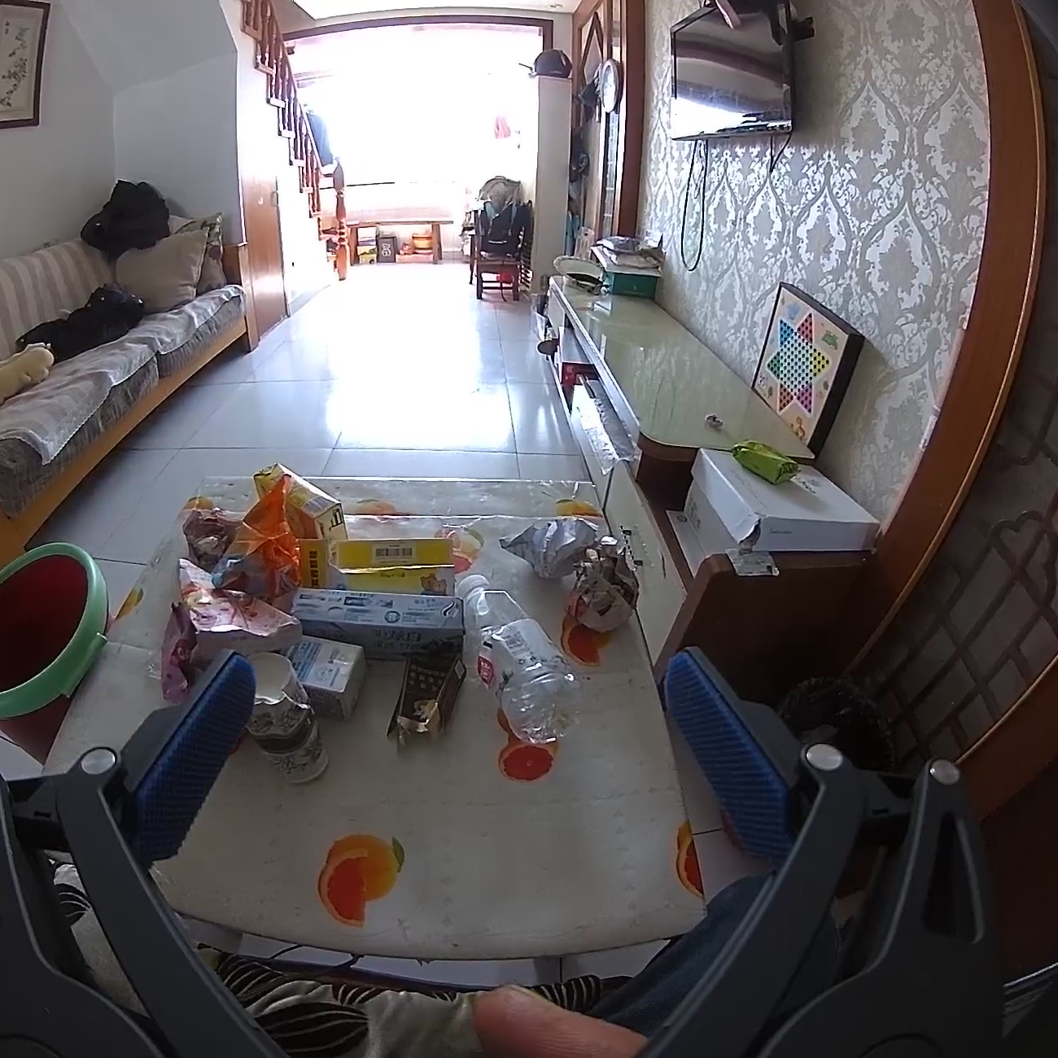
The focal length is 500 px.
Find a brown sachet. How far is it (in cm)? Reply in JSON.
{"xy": [428, 697], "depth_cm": 37.6}
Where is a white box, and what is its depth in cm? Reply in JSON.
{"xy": [774, 497], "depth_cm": 69.4}
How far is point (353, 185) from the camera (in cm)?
376.3
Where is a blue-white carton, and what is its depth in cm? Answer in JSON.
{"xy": [379, 623], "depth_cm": 39.7}
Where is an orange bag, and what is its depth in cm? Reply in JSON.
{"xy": [269, 534], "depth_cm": 42.3}
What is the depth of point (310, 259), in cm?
330.2
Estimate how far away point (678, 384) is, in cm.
107.7
